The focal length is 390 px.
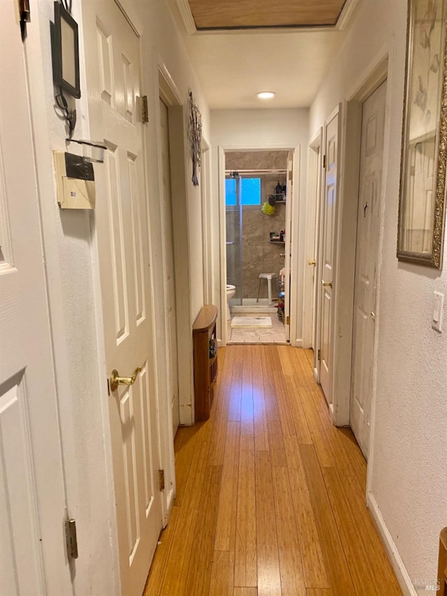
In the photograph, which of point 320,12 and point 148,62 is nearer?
point 148,62

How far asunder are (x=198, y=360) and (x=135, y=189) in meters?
1.62

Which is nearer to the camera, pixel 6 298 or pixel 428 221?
pixel 6 298

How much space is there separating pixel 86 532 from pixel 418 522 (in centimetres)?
112

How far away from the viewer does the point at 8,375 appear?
683 millimetres

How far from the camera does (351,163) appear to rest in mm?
2443

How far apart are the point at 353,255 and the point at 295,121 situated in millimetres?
2137

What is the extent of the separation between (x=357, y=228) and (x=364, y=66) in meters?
0.90

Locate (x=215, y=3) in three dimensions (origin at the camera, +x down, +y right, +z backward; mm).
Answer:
(-1544, -42, -2055)

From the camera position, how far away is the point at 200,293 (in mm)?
3418

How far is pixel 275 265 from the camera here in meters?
6.62

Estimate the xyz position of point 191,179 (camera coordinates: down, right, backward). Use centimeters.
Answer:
(-86, -24, -284)

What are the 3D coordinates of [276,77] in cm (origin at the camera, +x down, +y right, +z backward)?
(-174, 42, -309)

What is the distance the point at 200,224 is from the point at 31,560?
9.53ft

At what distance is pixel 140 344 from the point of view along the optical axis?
1.48 m

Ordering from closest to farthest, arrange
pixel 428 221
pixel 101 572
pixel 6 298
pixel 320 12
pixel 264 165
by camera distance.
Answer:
pixel 6 298 → pixel 101 572 → pixel 428 221 → pixel 320 12 → pixel 264 165

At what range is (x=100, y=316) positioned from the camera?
108 centimetres

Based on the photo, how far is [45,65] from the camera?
0.78 meters

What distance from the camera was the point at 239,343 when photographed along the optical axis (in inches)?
181

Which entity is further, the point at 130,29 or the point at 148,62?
the point at 148,62

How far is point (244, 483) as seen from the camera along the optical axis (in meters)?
2.18

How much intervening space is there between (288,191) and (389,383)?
3.07 meters

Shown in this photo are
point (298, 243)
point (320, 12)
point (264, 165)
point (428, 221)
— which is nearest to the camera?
point (428, 221)
